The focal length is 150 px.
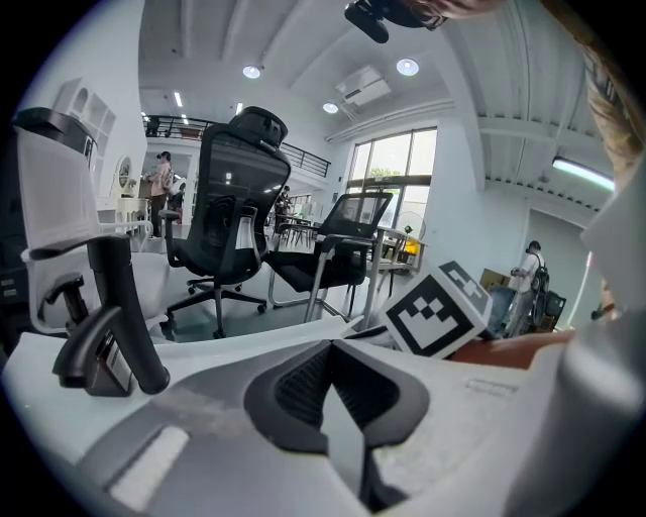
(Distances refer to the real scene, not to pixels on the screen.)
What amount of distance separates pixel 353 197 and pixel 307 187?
17.686 feet

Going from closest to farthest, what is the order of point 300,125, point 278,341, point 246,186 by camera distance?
point 278,341, point 246,186, point 300,125

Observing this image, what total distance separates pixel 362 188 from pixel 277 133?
15.829 ft

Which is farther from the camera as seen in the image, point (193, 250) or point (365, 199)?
point (365, 199)

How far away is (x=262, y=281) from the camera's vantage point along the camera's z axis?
1527mm

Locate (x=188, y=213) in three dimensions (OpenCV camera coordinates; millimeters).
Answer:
(-4383, -1504, 3712)

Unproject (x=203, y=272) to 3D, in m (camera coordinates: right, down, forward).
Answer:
(-0.553, 0.050, 0.572)

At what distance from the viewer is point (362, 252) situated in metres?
0.844

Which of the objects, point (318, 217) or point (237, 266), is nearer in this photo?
point (237, 266)

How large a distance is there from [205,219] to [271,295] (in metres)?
0.652

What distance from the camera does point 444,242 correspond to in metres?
2.933

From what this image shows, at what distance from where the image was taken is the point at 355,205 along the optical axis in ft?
3.269

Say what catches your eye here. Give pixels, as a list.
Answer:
- person (527, 278)
- faucet (121, 312)

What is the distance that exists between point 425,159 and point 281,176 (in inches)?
171.53

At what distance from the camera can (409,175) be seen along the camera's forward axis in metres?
3.560

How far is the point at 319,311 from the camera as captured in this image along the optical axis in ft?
3.878

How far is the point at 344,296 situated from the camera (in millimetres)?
1585

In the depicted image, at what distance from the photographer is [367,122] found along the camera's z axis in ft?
11.912
